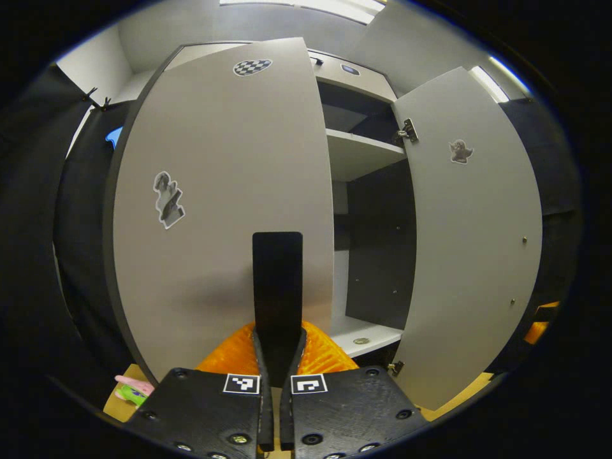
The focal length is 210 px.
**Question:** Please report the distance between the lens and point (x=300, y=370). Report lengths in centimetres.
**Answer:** 8 cm

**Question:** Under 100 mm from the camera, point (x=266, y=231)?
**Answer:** no

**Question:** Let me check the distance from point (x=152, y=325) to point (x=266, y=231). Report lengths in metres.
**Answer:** 0.18 m

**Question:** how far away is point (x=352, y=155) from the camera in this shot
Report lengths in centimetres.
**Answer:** 37 cm

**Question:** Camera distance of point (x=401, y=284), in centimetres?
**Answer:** 38 cm

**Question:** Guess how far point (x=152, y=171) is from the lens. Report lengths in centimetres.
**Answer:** 17 cm

